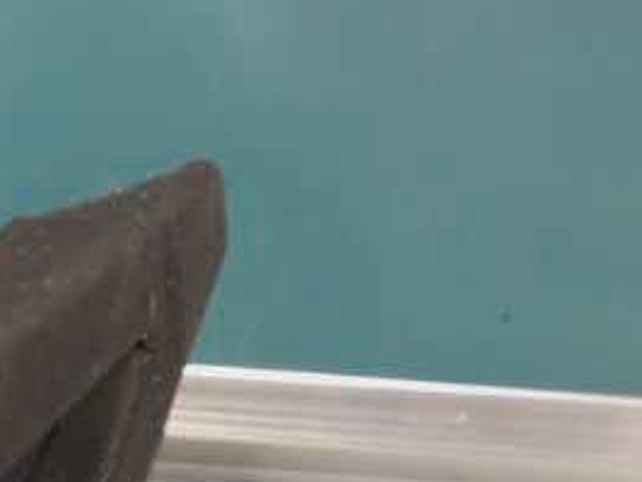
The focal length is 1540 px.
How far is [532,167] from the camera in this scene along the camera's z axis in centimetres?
27.1

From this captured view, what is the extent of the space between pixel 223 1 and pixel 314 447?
0.299 feet

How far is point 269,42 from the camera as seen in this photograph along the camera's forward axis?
0.280 meters

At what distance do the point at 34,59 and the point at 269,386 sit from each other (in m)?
0.084

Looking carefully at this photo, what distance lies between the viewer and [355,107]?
0.903 feet

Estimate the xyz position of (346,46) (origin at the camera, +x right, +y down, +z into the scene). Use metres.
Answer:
(0.005, -0.035, 0.279)

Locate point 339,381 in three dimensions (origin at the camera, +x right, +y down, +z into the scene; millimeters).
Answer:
(3, 21, 232)

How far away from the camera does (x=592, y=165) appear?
271 millimetres

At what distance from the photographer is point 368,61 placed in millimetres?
278

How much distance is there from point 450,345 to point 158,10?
0.268 feet

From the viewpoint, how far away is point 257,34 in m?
0.280

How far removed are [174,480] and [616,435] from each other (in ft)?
0.218

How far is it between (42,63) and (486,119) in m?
0.081

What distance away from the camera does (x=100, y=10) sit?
0.282 metres

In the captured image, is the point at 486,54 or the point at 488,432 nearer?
the point at 488,432

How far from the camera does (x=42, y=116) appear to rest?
0.277 meters

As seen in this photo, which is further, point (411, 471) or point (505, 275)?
point (505, 275)

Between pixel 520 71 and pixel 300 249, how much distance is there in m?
0.052

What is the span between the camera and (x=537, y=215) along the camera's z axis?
0.881ft

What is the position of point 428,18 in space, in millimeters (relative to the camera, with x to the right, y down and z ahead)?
(20, -41, 280)
